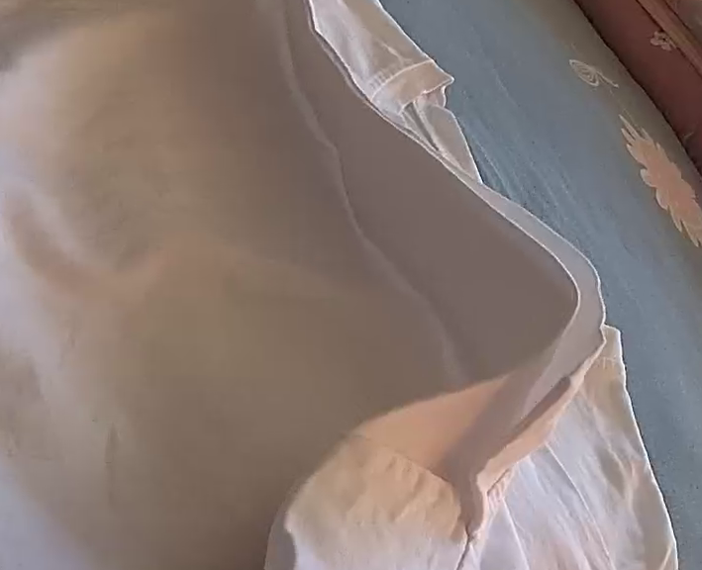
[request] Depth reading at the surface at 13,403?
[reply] 15 cm
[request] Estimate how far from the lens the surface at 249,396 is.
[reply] 19 cm
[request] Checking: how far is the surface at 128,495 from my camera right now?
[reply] 16 cm
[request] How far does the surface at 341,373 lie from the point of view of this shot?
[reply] 21 cm
